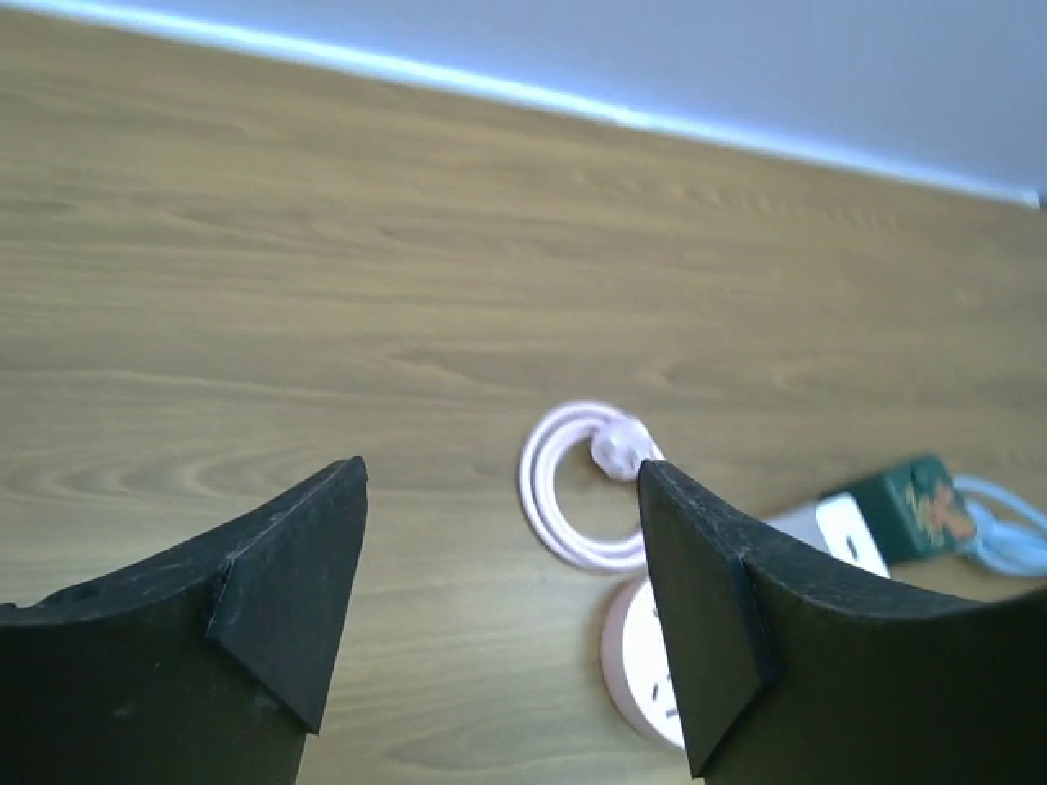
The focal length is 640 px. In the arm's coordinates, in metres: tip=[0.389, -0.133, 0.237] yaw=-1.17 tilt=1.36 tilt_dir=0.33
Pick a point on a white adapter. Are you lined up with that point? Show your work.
White adapter: at (830, 524)
Spot straight below the gripper: (388, 609)
Error right in the picture ≈ 0.229 m
Error up in the picture ≈ 0.044 m
Picture right, in the arm's axes = (cos(yaw), sin(yaw)) = (cos(-1.17), sin(-1.17)) = (0.390, -0.921)
Picture up, in the arm's axes = (-sin(yaw), cos(yaw)) = (0.921, 0.390)
Move = error right * picture right + error up * picture up = 0.229 * (0.390, -0.921) + 0.044 * (0.921, 0.390) = (0.130, -0.194) m
New position = tip + move = (0.389, -0.133) + (0.130, -0.194) = (0.519, -0.327) m
Distance to move = sqrt(0.130^2 + (-0.194)^2) = 0.234 m
Lined up (within 0.02 m)? 0.234 >= 0.02, so no
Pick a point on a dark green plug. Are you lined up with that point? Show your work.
Dark green plug: at (910, 506)
Spot straight below the gripper: (388, 609)
Error right in the picture ≈ 0.286 m
Error up in the picture ≈ 0.058 m
Picture right, in the arm's axes = (cos(yaw), sin(yaw)) = (cos(-1.17), sin(-1.17)) = (0.390, -0.921)
Picture up, in the arm's axes = (-sin(yaw), cos(yaw)) = (0.921, 0.390)
Move = error right * picture right + error up * picture up = 0.286 * (0.390, -0.921) + 0.058 * (0.921, 0.390) = (0.165, -0.241) m
New position = tip + move = (0.389, -0.133) + (0.165, -0.241) = (0.554, -0.374) m
Distance to move = sqrt(0.165^2 + (-0.241)^2) = 0.292 m
Lined up (within 0.02 m)? 0.292 >= 0.02, so no
